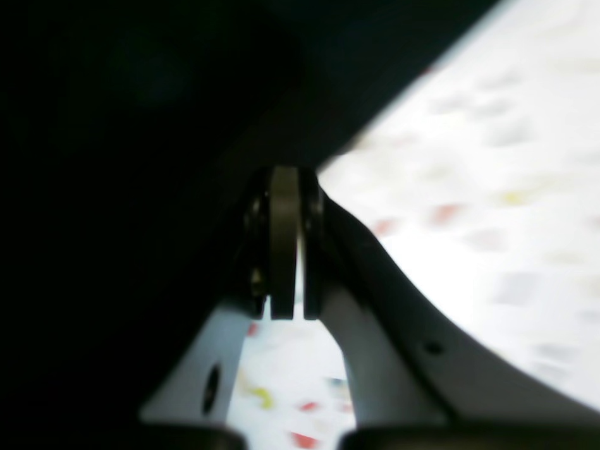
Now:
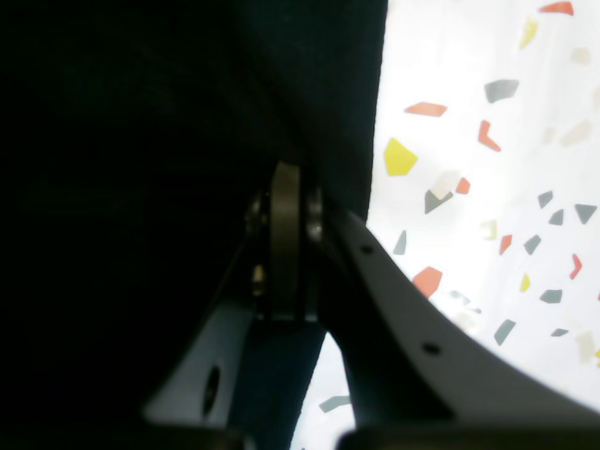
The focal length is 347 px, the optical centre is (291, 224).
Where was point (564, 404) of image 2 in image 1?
on the gripper
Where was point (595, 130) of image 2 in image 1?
out of view
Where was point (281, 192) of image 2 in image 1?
on the gripper
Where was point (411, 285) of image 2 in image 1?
on the gripper
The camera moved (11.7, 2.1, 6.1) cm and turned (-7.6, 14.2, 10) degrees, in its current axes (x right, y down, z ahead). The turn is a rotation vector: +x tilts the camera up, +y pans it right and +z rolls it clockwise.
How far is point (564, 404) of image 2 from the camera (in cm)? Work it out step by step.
Match in image 1: it moves with the camera, so can't triangulate
Estimated depth ≈ 4.6 cm
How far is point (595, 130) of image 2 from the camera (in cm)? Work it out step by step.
Match in image 1: out of view, so can't triangulate
Estimated depth ≈ 12.2 cm
